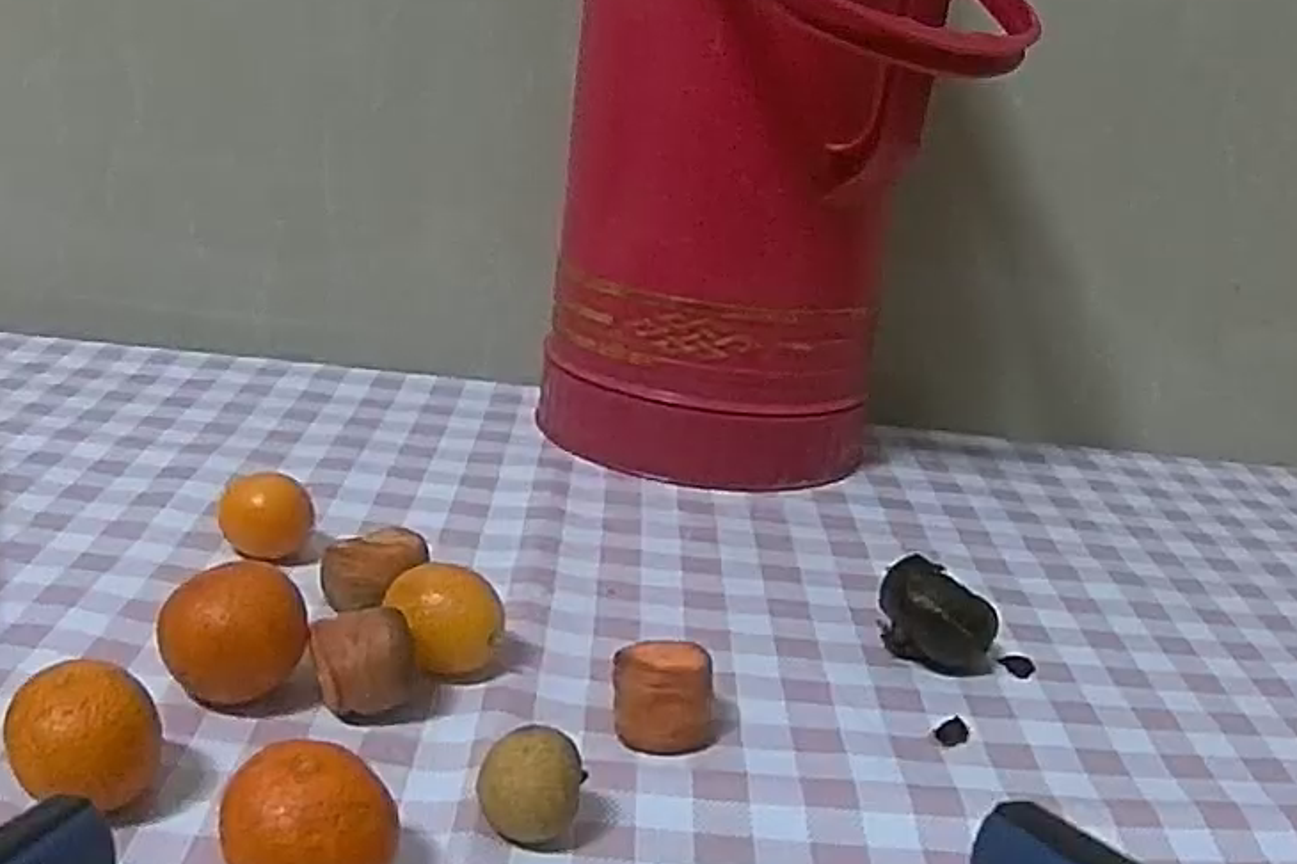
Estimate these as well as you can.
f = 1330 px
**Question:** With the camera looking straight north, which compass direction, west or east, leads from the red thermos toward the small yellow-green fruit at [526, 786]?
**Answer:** west

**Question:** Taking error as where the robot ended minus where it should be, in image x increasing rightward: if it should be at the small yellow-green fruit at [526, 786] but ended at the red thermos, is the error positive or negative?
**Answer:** positive

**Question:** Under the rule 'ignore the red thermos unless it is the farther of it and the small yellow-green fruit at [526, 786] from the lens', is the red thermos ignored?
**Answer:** no

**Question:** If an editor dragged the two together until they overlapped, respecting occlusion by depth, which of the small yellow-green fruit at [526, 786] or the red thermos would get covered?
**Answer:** the red thermos

